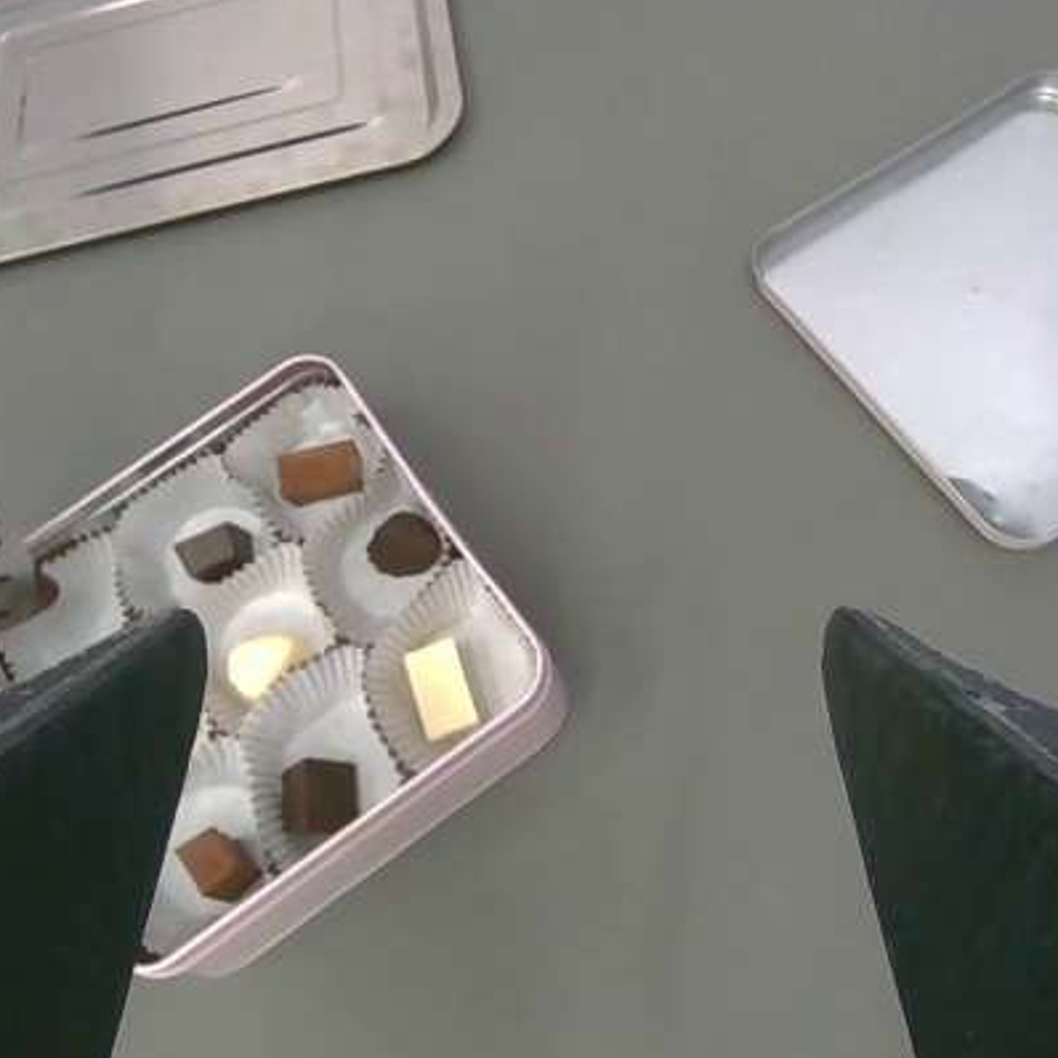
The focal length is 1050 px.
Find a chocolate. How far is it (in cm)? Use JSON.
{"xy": [405, 546], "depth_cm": 43.1}
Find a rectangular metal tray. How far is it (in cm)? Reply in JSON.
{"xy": [1048, 304], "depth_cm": 45.2}
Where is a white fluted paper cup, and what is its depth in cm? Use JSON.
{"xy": [309, 716], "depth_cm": 41.2}
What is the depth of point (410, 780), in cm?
37.8
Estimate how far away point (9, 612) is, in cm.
40.7
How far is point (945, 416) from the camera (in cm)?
43.8
